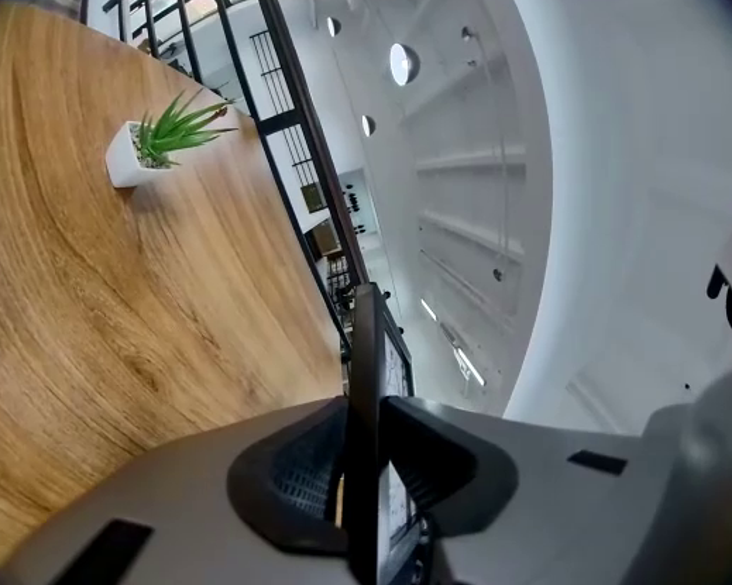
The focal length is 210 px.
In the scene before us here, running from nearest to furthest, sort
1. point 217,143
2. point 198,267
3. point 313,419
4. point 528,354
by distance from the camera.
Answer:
point 313,419 < point 198,267 < point 217,143 < point 528,354

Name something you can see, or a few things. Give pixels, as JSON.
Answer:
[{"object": "plant", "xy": [154, 141]}]

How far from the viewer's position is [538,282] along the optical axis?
129.4 cm

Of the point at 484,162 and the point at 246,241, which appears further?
the point at 484,162

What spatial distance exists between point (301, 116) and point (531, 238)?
1528 millimetres

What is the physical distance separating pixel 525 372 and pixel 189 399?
8.299 feet

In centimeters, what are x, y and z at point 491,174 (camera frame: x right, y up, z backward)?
(200.8, 190.0, -287.7)

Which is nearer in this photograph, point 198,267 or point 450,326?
point 198,267

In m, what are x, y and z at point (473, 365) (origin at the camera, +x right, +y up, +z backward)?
(2.644, -1.805, -4.779)

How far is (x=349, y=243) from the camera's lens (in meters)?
0.94

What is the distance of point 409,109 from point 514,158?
292.5 centimetres

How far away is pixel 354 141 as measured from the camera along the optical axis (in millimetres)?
4833

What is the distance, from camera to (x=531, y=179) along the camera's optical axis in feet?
3.42

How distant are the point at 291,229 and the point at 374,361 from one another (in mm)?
749

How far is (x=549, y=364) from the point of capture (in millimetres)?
1963

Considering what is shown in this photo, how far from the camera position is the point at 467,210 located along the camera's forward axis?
150.89 inches

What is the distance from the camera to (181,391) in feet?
0.50

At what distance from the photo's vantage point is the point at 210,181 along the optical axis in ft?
0.95
